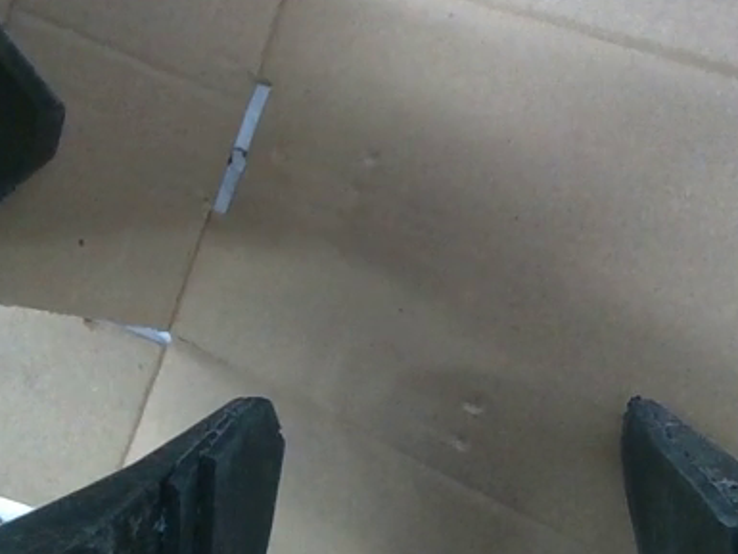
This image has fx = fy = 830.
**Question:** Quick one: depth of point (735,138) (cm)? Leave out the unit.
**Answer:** 14.3

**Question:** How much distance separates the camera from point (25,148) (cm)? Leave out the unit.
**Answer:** 14.9

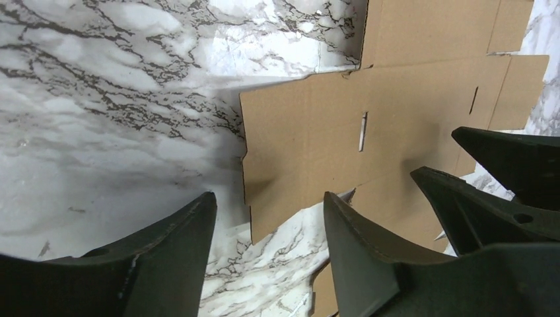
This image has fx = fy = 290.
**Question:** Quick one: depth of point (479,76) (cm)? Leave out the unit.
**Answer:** 28.9

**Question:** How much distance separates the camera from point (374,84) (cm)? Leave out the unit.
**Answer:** 19.6

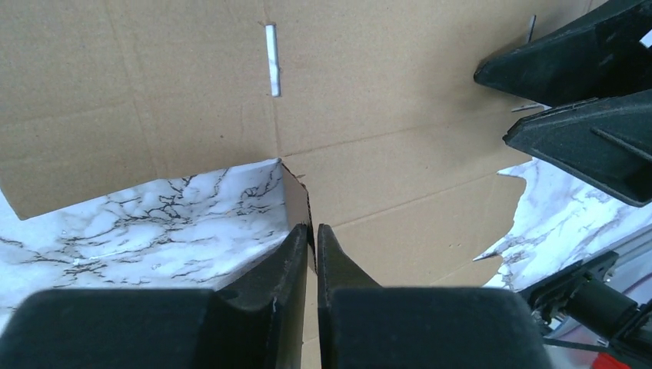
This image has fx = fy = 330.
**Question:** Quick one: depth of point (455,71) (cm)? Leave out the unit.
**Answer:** 19.8

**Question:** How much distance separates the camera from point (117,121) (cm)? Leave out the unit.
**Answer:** 12.8

